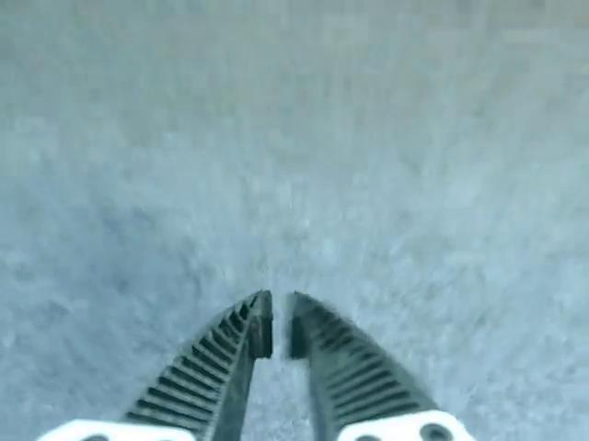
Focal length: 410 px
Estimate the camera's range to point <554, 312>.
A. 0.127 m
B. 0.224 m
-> B. 0.224 m
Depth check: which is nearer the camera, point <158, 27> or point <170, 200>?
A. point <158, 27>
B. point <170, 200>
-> B. point <170, 200>
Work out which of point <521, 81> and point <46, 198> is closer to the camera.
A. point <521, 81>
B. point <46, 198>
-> B. point <46, 198>
